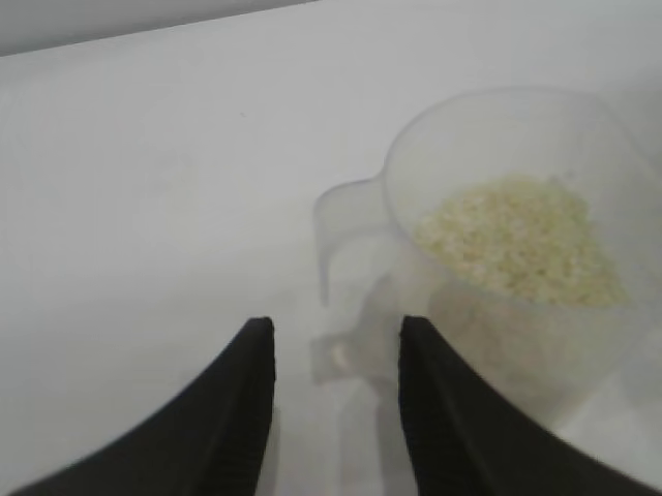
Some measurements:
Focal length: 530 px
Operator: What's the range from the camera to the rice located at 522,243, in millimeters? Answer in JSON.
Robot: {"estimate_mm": 151}
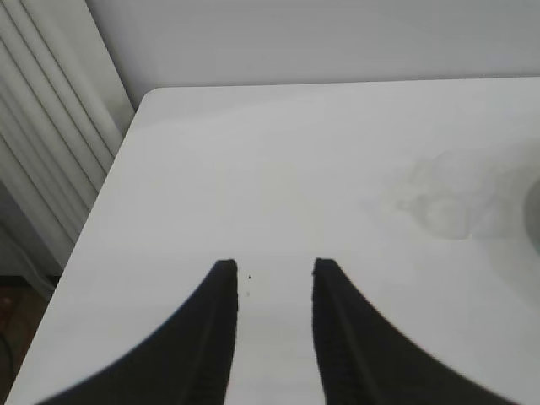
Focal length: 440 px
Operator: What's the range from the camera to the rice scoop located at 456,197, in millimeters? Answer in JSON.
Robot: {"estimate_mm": 516}
